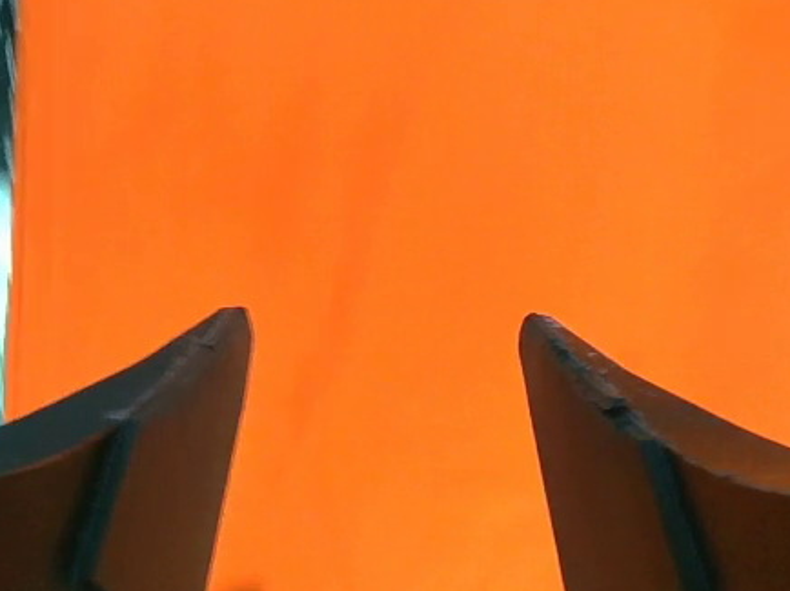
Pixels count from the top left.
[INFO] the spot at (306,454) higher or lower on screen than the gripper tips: Lower
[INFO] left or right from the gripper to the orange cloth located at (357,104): Left
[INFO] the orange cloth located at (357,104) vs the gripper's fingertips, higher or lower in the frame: Higher
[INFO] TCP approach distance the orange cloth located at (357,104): 16.4 cm
